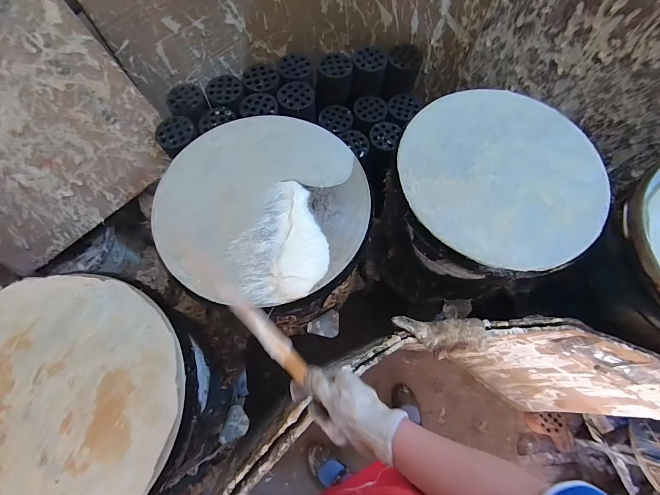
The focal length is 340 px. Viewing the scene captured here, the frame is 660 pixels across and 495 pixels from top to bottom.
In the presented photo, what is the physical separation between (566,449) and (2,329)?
168.2 centimetres

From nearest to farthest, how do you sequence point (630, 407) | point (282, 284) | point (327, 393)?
point (327, 393), point (282, 284), point (630, 407)

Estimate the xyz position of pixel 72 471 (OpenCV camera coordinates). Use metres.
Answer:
(-0.346, 0.302, 0.452)

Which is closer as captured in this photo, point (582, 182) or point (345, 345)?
point (582, 182)

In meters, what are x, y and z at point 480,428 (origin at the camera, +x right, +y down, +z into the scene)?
(0.551, 0.663, 1.232)

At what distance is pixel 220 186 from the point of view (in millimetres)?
601

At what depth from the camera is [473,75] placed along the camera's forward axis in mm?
1270

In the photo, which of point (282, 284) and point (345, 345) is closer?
point (282, 284)

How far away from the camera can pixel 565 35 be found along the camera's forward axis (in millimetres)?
959

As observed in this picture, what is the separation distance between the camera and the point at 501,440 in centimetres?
120.8

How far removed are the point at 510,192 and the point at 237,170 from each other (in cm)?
49.9

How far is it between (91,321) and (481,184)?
0.693 meters

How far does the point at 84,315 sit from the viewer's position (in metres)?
0.520

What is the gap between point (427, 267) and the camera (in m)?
0.717

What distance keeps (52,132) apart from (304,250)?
0.847 meters

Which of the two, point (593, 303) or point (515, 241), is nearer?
point (515, 241)

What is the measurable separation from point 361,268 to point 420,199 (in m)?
0.491

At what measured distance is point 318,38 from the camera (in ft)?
4.479

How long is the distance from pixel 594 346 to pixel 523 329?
17.1cm

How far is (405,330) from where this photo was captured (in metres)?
0.604

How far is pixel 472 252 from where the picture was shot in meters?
0.575

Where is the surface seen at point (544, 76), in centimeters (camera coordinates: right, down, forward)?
(67.8, -54.2, 106.3)

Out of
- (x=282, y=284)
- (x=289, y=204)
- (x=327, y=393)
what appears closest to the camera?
(x=327, y=393)
